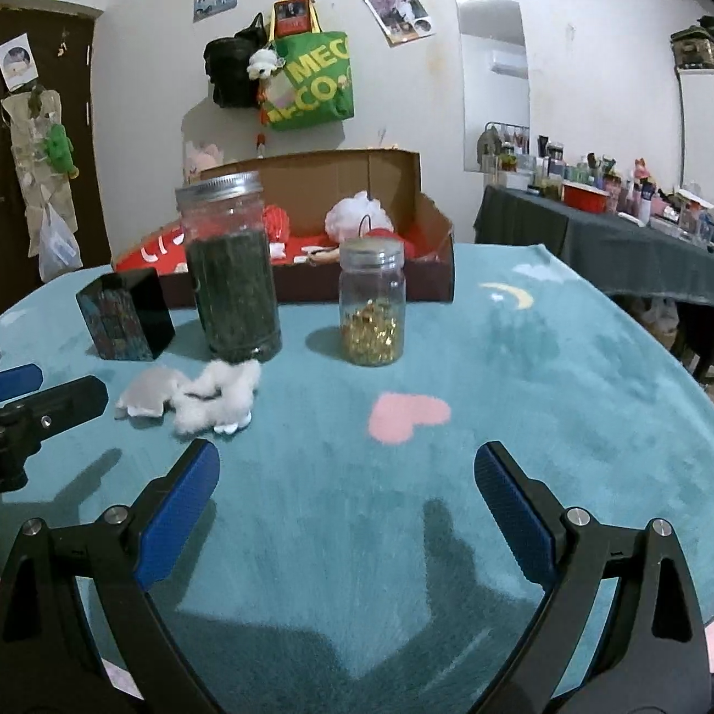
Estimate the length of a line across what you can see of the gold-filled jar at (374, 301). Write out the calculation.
Actual size ≈ 4.2 cm
Opposite edges: (339, 301), (405, 301)
Apparent size = 405 - 339 = 66 px
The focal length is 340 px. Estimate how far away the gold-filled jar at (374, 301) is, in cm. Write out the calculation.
Distance from the camera = focal length · actual size / apparent size = 340 · 4.2 / 66 = 21.6 cm
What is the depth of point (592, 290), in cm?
32.0
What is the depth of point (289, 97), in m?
0.918
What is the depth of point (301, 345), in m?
0.250
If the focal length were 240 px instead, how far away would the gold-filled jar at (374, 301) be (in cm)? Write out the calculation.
Distance from the camera = focal length · actual size / apparent size = 240 · 4.2 / 66 = 15.3 cm
